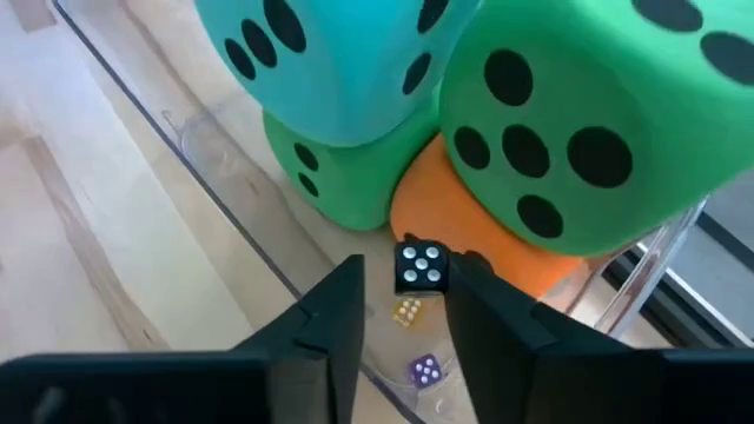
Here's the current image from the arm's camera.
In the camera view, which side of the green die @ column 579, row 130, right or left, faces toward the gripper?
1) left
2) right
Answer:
1)
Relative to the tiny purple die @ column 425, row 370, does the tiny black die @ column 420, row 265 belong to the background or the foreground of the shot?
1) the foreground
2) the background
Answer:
1)
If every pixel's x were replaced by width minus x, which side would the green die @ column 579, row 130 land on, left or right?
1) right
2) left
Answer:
2)
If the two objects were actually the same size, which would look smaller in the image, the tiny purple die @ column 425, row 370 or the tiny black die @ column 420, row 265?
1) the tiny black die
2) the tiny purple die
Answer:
2)
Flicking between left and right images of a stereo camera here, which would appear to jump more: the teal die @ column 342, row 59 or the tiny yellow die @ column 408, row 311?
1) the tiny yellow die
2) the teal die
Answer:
2)
